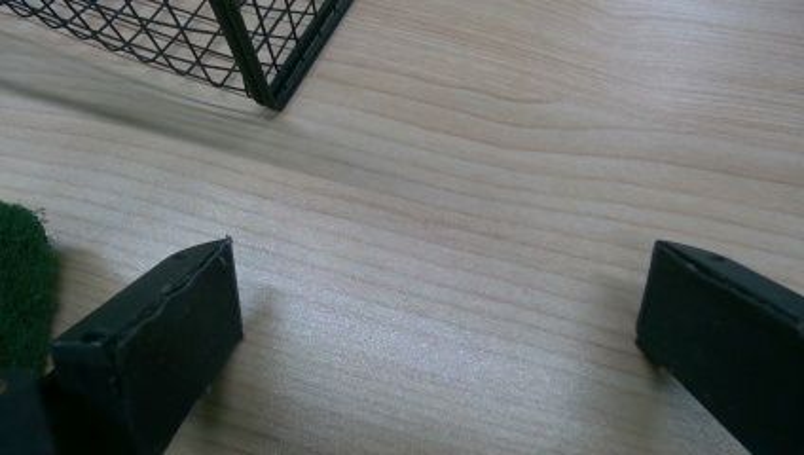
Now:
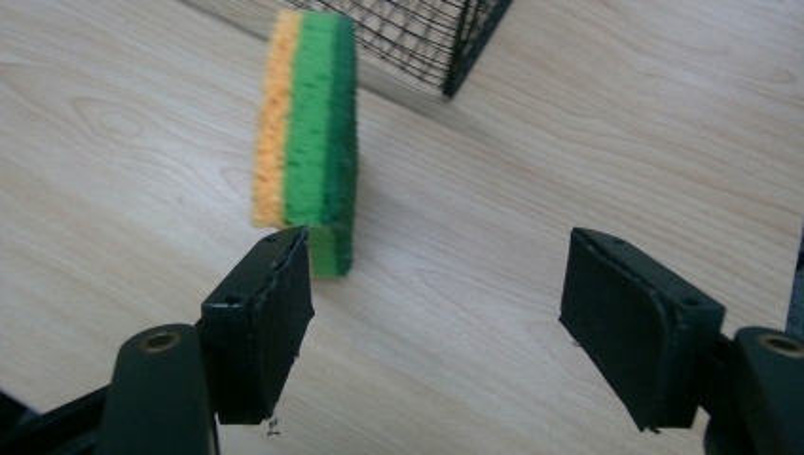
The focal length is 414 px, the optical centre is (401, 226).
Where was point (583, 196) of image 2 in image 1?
[571, 256]
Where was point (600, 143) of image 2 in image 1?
[580, 143]
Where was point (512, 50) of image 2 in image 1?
[391, 16]
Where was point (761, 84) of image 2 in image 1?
out of view
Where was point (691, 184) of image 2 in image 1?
[783, 192]
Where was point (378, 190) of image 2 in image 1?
hidden
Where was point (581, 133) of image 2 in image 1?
[539, 132]
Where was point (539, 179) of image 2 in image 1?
[471, 236]
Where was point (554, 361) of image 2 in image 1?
out of view
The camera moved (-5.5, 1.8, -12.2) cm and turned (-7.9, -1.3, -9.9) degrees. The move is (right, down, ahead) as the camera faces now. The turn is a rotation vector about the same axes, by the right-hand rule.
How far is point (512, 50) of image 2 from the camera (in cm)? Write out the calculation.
Match in image 1: (391, 16)
Lens distortion: small
Without the rotation = (391, 16) rotated by (7.9, 1.3, 9.9) degrees = (445, -59)
Shift in y = -59 - 50 = -109 px
Pixels from centre = -59 - 226 = -285 px
Depth = (focal length · move down - pixels from centre · move ahead) / shift = (414 · 1.8 - (-285) · (-12.2)) / (-109) = (745.2 - 3477) / (-109) = -2731.8 / (-109) = 25.1 cm
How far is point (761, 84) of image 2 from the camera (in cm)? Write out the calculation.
Match in image 1: out of view, so can't triangulate
Depth by eye ≈ 25.6 cm
